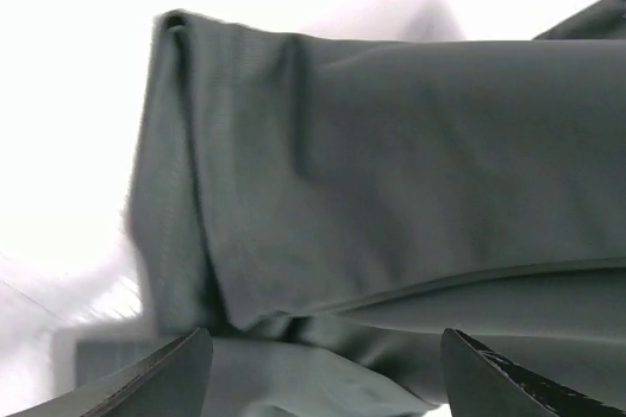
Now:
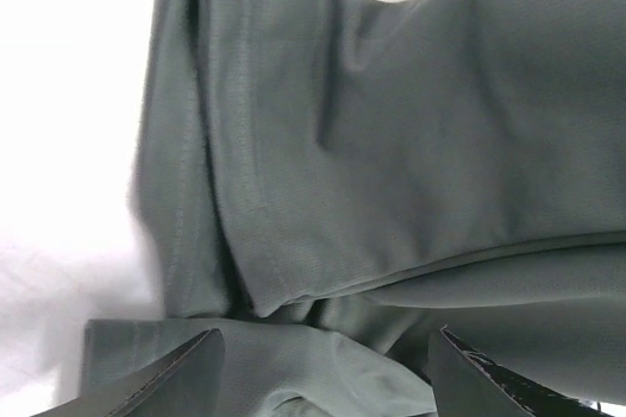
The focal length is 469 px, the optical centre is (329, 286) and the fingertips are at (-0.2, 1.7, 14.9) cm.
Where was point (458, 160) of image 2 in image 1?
[426, 192]
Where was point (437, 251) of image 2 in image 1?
[410, 275]
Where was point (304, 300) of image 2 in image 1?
[284, 317]
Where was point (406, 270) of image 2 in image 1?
[381, 292]
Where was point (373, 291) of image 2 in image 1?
[350, 312]
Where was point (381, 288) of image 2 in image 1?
[358, 309]
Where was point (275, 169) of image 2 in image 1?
[257, 197]
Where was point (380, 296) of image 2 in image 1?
[357, 317]
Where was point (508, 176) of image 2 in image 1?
[475, 206]
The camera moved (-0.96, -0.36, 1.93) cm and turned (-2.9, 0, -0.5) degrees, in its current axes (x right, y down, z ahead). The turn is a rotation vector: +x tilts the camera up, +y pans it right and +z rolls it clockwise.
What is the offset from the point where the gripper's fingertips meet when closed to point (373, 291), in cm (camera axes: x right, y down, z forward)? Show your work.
In image 1: (350, 312)
Lens distortion: small
Corrected for the turn = (350, 312) rotated by (2.9, 0, 0.5) degrees = (350, 288)
Disparity in x = 350 − 373 = -23 px
Pixels from centre = 350 − 329 = 21 px
Depth = (focal length × move right − pixels from centre × move ahead) ÷ disparity = (469 × (-0.96) − 21 × 1.93) ÷ (-23) = (-450.24 − 40.53) ÷ (-23) = -490.77 ÷ (-23) = 21.3 cm
Right of the camera = (x − centre x) × depth ÷ focal length = (373 − 329) × 21.3 ÷ 469 = 2.0 cm
Down from the camera = (y − centre y) × depth ÷ focal length = (291 − 286) × 21.3 ÷ 469 = 0.2 cm
From the fingertips = (right, down, depth) − fingertips = (2.0, 0.2, 21.3) − (-0.2, 1.7, 14.9) = (2.2, -1.5, 6.4) cm
Between the fingers? no
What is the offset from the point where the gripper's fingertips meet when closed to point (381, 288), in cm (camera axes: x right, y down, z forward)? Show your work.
In image 1: (358, 309)
Lens distortion: small
Corrected for the turn = (358, 309) rotated by (2.9, 0, 0.5) degrees = (358, 285)
Disparity in x = 358 − 381 = -23 px
Pixels from centre = 358 − 329 = 29 px
Depth = (focal length × move right − pixels from centre × move ahead) ÷ disparity = (469 × (-0.96) − 29 × 1.93) ÷ (-23) = (-450.24 − 55.97) ÷ (-23) = -506.21 ÷ (-23) = 22.0 cm
Right of the camera = (x − centre x) × depth ÷ focal length = (381 − 329) × 22.0 ÷ 469 = 2.4 cm
Down from the camera = (y − centre y) × depth ÷ focal length = (288 − 286) × 22.0 ÷ 469 = 0.1 cm
From the fingertips = (right, down, depth) − fingertips = (2.4, 0.1, 22.0) − (-0.2, 1.7, 14.9) = (2.6, -1.6, 7.1) cm
Between the fingers? no
